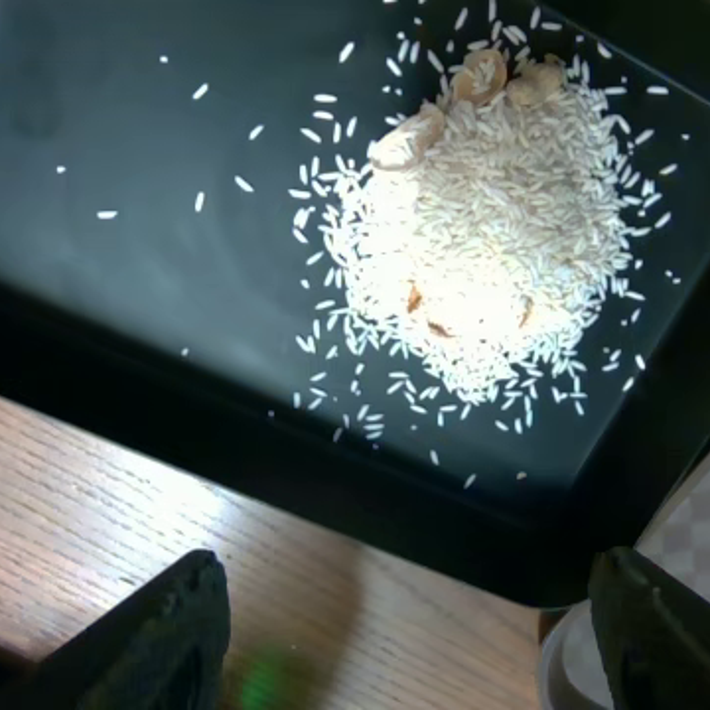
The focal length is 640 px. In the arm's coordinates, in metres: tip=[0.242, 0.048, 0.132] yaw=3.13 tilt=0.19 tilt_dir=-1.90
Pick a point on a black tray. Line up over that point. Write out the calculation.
Black tray: pixel (52, 312)
Where the gripper would land: (379, 343)
Gap right in the image ~ -0.115 m
Gap up in the image ~ 0.012 m
Image right, in the arm's axes = (cos(yaw), sin(yaw)) = (cos(3.13), sin(3.13)) = (-1.000, 0.012)
Image up, in the arm's axes = (-sin(yaw), cos(yaw)) = (-0.012, -1.000)
Move = gap right * image right + gap up * image up = -0.115 * (-1.000, 0.012) + 0.012 * (-0.012, -1.000) = (0.115, -0.013) m
New position = tip + move = (0.242, 0.048) + (0.115, -0.013) = (0.357, 0.035) m
Length of the move = sqrt(0.115**2 + (-0.013)**2) = 0.116 m
Lined up already (within 0.02 m)? 0.116 >= 0.02, so no
